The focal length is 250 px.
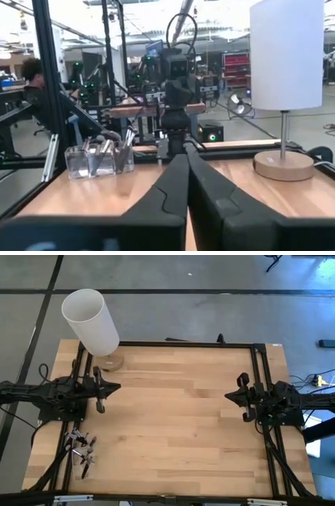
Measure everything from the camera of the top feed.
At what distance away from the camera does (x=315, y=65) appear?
20.66 inches

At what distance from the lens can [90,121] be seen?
738mm

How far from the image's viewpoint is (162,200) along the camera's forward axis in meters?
0.066

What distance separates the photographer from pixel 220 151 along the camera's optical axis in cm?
75.8

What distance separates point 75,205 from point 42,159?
0.321m

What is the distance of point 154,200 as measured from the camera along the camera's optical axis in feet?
0.216

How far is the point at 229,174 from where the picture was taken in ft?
2.001

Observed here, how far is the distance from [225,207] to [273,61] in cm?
55.9

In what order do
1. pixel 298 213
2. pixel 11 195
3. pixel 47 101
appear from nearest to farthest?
pixel 298 213 → pixel 11 195 → pixel 47 101

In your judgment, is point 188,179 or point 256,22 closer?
point 188,179

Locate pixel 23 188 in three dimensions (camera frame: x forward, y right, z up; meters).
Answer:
(0.620, -0.373, -0.164)

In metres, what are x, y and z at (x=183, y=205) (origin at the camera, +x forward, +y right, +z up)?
(0.064, 0.004, -0.021)

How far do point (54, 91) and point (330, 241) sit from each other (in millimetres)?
773

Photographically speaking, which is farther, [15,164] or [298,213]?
[15,164]

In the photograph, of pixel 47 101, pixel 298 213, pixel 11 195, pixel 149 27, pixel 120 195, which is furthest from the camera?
pixel 149 27

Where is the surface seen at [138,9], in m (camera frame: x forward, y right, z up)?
(3.736, -0.441, 1.755)

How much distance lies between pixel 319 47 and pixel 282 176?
0.288 m

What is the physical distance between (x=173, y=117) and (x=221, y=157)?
0.596ft

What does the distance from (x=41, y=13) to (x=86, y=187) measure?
49.7 centimetres

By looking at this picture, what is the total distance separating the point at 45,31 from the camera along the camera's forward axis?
0.687m

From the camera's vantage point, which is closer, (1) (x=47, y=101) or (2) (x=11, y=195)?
(2) (x=11, y=195)

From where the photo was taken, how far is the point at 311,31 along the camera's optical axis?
0.512 m

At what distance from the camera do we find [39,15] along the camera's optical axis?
26.71 inches
